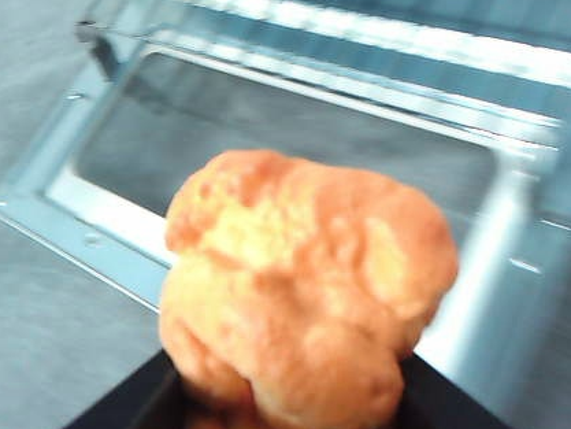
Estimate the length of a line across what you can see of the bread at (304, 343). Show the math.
Actual span ≈ 4.3 cm
Endpoints: (163, 343), (415, 343)
Span in pixels = 415 − 163 = 252 px
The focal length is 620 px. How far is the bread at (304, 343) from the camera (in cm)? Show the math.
Depth = focal length × actual span ÷ span in pixels = 620 × 4.3 ÷ 252 = 10.6 cm
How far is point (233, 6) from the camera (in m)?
0.36
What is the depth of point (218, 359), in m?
0.10
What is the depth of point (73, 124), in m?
0.42
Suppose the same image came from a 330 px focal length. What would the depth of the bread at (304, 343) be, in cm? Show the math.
Depth = focal length × actual span ÷ span in pixels = 330 × 4.3 ÷ 252 = 5.6 cm
